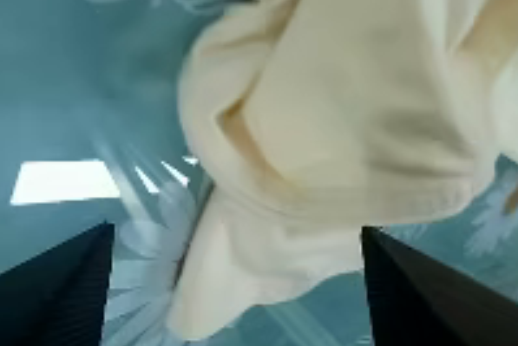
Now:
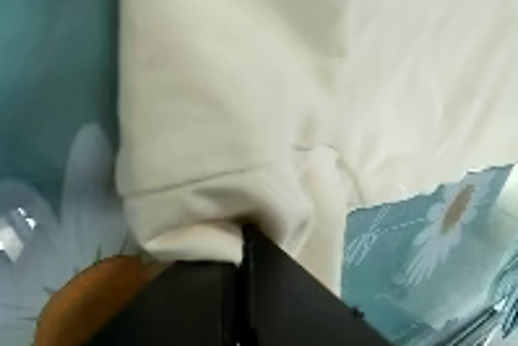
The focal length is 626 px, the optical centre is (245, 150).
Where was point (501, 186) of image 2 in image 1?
out of view
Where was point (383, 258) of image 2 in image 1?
[442, 235]
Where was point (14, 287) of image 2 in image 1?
[163, 245]
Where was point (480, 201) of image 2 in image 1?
out of view
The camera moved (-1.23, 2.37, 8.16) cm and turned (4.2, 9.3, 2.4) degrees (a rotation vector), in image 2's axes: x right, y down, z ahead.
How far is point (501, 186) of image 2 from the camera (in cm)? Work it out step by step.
Same point in image 1: out of view, so can't triangulate
Depth ≈ 49.7 cm
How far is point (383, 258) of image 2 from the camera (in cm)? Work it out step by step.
Same point in image 1: (442, 235)
Lens distortion: small
With the camera's turn undone = (442, 235) rotated by (-4.2, -9.3, -2.4) degrees = (341, 272)
Disparity in x = 341 - 383 = -42 px
Pixels from centre = 341 - 245 = 96 px
Depth = (focal length × move right - pixels from centre × move ahead) / disparity = (626 × (-1.23) - 96 × 8.16) / (-42) = (-769.98 - 783.36) / (-42) = -1553.34 / (-42) = 37.0 cm
